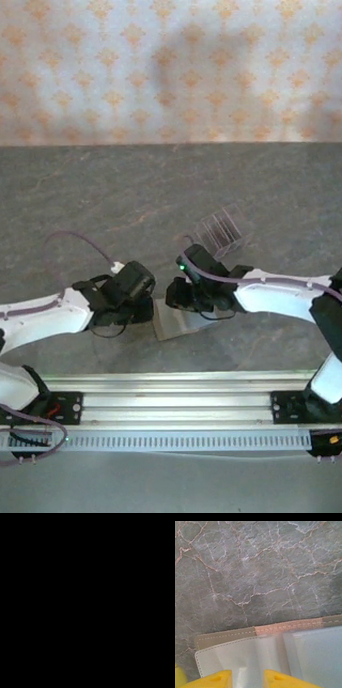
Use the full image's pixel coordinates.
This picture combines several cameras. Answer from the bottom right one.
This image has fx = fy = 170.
how far from the card holder near x=224, y=638 are the gripper tips right now
0.049 metres
